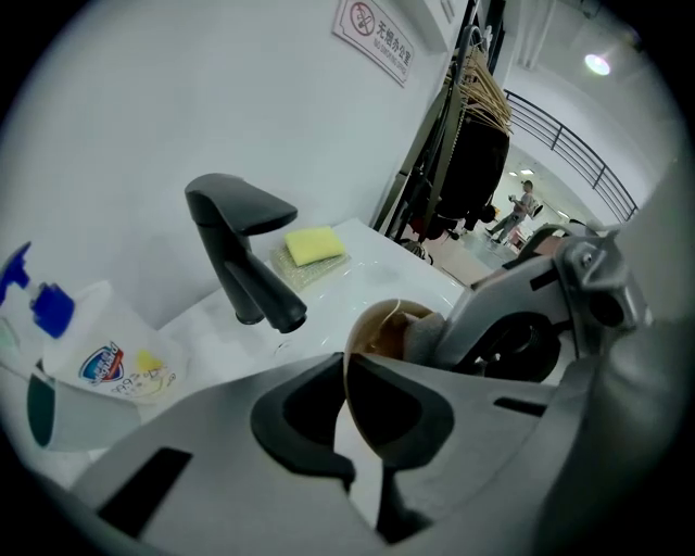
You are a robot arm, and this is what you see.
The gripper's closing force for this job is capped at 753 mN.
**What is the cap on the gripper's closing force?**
The closing force is capped at 753 mN.

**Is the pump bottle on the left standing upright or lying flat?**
The pump bottle is standing upright, though it looks tilted because of the camera angle.

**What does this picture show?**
It shows a wide-angle view from a gripper working at a white sink next to a wall with a no-smoking sign.

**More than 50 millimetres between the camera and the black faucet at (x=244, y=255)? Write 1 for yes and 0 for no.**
1

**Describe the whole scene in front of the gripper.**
A grey gripper with black fingertips reaches over a white sink area with a black faucet, a yellow sponge and a white pump bottle with a blue top. A cup with something brown inside is by the gripper's fingers. In the background there is a rack with hangers and dark items, a person standing farther off, and a curved black railing above.

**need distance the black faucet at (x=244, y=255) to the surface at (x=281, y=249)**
152 millimetres

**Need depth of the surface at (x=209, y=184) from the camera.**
77 millimetres

